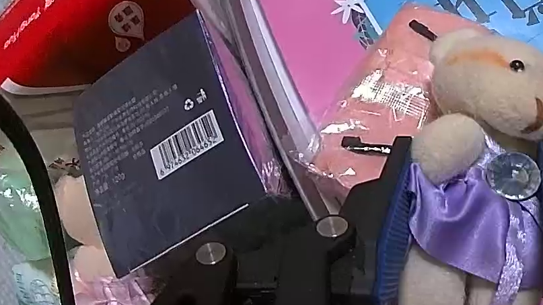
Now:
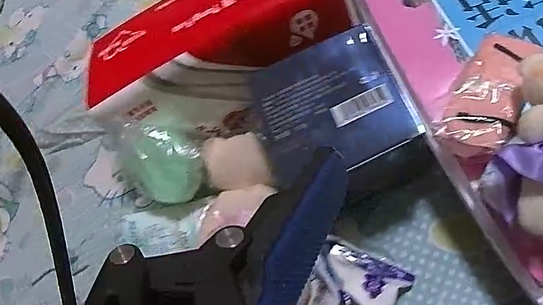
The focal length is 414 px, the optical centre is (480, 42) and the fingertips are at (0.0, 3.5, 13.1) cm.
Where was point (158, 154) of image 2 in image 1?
[7, 206]
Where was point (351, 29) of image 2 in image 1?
[180, 23]
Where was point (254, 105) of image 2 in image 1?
[76, 142]
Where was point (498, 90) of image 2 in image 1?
[406, 99]
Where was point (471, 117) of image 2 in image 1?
[362, 146]
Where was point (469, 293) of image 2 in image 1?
out of view
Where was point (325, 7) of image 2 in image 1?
out of view
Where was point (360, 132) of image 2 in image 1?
[180, 189]
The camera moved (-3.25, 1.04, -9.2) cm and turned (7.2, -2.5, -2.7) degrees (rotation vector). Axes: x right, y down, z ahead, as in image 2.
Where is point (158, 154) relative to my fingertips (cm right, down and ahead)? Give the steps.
Same point in image 1: (7, 206)
Lens distortion: too large to triangulate
Estimated depth ≈ 16.3 cm
Right of the camera ≈ -17.0 cm
Down from the camera ≈ 5.9 cm
From the fingertips = (right, down, depth) − fingertips = (-17.0, 5.9, 16.3) − (0.0, 3.5, 13.1) = (-17.0, 2.4, 3.2) cm
Is that point where the fingertips would close? no
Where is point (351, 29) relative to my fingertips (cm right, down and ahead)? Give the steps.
Same point in image 1: (180, 23)
Lens distortion: too large to triangulate
Estimated depth ≈ 21.6 cm
Right of the camera ≈ -7.0 cm
Down from the camera ≈ -0.7 cm
From the fingertips = (right, down, depth) − fingertips = (-7.0, -0.7, 21.6) − (0.0, 3.5, 13.1) = (-7.0, -4.2, 8.5) cm
Is that point where the fingertips would close? no
